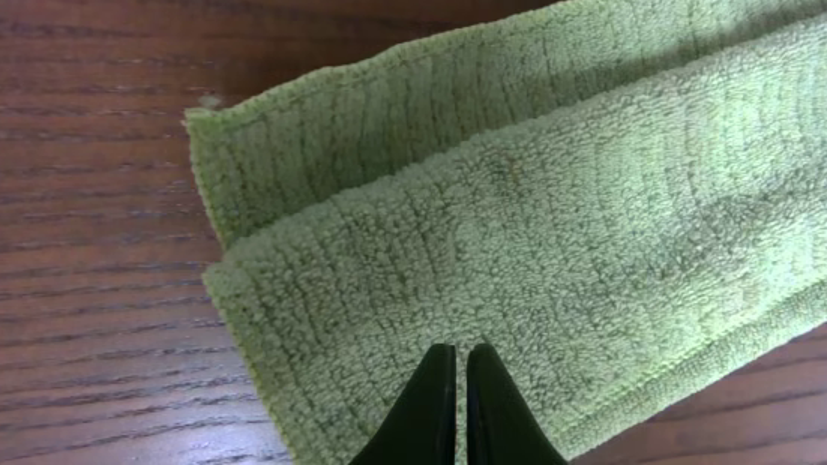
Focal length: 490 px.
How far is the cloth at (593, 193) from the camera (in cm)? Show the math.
Real size ~ 12.4 cm
Edge pixels: (544, 9), (653, 413)
Size in the image = sqrt((653 - 544)**2 + (413 - 9)**2) = 418 px
Distance from the camera = focal length * real size / size in the image = 490 * 12.4 / 418 = 14.5 cm
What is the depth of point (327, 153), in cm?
12.3
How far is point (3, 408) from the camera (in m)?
0.113
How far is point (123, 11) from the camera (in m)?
0.117
